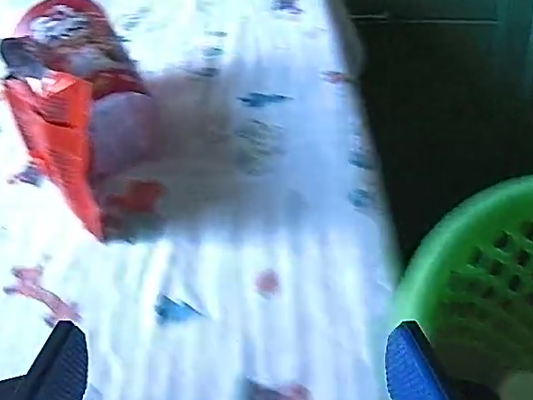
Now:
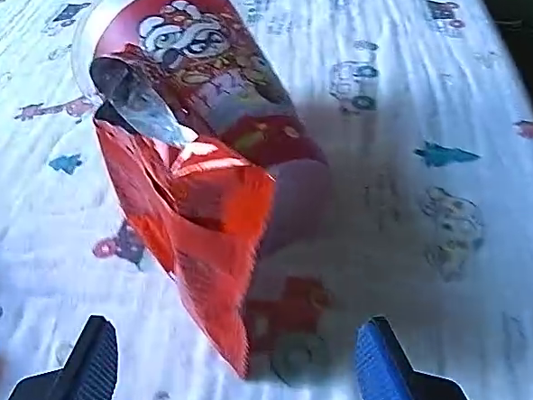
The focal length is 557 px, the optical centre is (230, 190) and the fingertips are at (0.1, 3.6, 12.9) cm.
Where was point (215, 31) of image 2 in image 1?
[82, 22]
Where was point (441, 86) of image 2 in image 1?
[271, 55]
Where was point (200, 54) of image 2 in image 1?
[69, 36]
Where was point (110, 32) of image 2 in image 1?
[15, 33]
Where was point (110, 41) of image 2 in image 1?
[15, 36]
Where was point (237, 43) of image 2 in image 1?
[97, 29]
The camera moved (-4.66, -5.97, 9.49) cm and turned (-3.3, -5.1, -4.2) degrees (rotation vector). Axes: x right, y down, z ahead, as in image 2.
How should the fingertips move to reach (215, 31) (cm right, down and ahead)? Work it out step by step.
In image 1: (82, 22)
Lens distortion: too large to triangulate
Depth ≈ 22.1 cm
Right of the camera ≈ -0.6 cm
Down from the camera ≈ -6.5 cm
Offset = (right, down, depth) − fingertips = (-0.6, -6.5, 22.1) − (0.1, 3.6, 12.9) = (-0.7, -10.1, 9.2) cm
Between the fingers? no
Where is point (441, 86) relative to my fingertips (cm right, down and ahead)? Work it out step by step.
In image 1: (271, 55)
Lens distortion: too large to triangulate
Depth ≈ 29.9 cm
Right of the camera ≈ 12.1 cm
Down from the camera ≈ -5.9 cm
Offset = (right, down, depth) − fingertips = (12.1, -5.9, 29.9) − (0.1, 3.6, 12.9) = (12.0, -9.5, 17.0) cm
Between the fingers? no
